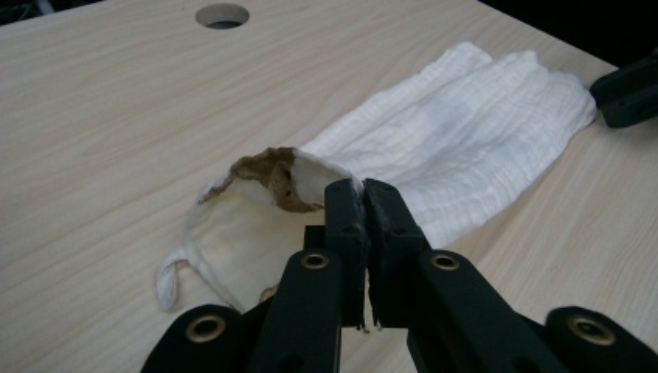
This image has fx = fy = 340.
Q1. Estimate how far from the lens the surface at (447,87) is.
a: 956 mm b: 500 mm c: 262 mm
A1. c

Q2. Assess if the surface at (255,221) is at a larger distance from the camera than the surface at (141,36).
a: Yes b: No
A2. b

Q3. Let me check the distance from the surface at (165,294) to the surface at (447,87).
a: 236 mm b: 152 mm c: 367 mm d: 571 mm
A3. a

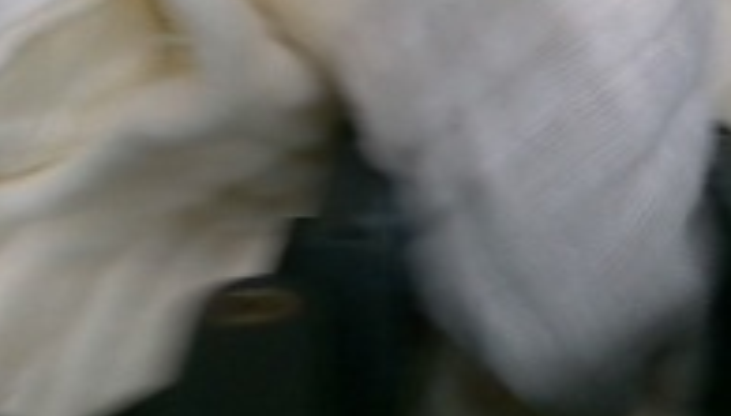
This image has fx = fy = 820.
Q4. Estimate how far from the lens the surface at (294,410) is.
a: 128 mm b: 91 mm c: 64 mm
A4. c

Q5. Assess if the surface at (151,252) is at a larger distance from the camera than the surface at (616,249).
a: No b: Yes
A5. b

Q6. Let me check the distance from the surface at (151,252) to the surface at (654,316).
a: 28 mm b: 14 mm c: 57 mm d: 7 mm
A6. c

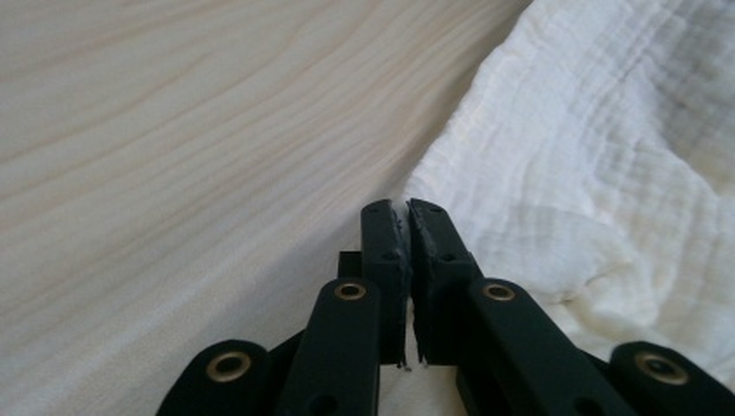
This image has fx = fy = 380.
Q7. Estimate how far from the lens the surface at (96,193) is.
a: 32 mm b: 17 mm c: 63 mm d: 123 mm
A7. d

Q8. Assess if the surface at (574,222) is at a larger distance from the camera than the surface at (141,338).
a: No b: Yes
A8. b

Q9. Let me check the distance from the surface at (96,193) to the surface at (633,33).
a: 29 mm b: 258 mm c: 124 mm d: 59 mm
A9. b

